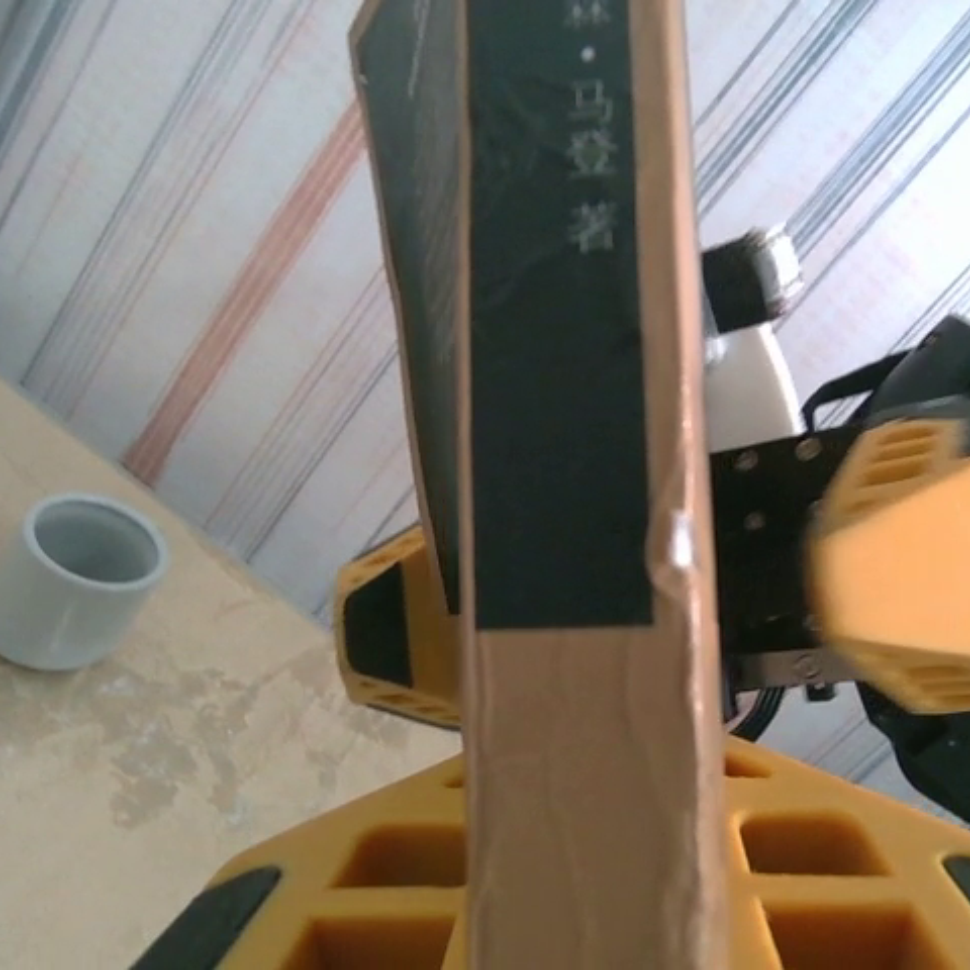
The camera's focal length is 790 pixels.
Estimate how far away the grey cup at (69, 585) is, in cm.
42.4
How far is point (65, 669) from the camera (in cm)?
45.3
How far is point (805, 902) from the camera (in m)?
0.058
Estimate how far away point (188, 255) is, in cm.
60.8
